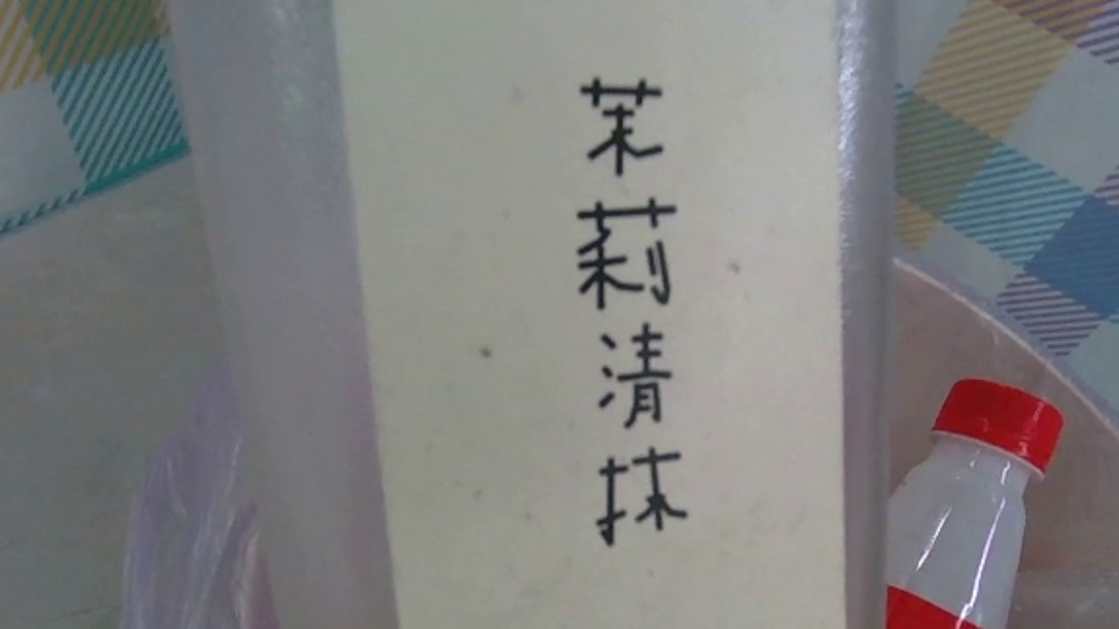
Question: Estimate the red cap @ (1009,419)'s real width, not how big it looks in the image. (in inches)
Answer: Close to 0.6 inches.

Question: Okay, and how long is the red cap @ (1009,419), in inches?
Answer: Roughly 1.2 inches.

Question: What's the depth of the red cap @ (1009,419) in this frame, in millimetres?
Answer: It's roughly 201 millimetres from the lens.

